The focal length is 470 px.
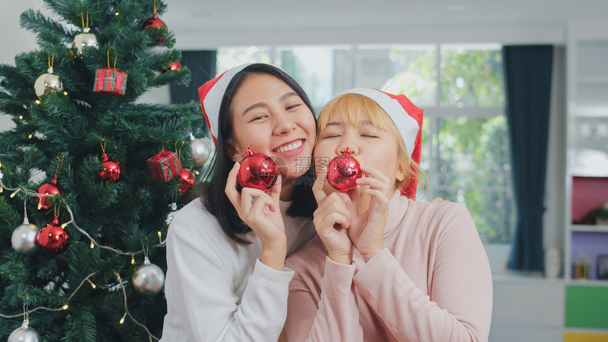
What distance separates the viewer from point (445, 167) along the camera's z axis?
4.56 meters

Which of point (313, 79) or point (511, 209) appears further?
point (511, 209)

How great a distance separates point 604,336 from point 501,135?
193 cm

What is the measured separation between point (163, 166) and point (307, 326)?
67cm

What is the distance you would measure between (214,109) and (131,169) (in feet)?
1.89

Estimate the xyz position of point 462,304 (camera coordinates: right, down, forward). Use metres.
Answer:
(0.29, 0.24, 0.84)

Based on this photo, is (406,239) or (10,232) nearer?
(406,239)

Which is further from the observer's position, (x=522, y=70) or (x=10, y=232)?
(x=522, y=70)

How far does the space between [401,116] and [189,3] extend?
2.91 metres

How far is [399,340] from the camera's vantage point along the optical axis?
84 cm

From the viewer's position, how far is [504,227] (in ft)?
14.9

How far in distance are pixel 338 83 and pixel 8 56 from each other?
5.88 feet

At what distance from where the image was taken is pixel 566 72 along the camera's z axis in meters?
4.02

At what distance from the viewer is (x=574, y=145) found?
13.1 ft

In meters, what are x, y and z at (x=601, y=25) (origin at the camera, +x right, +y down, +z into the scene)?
(2.54, -1.24, 3.97)

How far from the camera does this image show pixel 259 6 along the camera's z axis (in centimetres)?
359

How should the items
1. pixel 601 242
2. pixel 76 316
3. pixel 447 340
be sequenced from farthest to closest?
pixel 601 242, pixel 76 316, pixel 447 340

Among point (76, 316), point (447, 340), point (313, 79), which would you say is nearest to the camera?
point (447, 340)

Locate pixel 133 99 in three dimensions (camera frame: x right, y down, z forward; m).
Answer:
(-0.54, -0.23, 1.48)

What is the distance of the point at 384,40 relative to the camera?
3.86 m

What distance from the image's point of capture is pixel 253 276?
2.95 ft

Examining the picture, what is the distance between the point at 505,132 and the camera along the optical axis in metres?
4.47

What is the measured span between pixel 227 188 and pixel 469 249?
487 mm
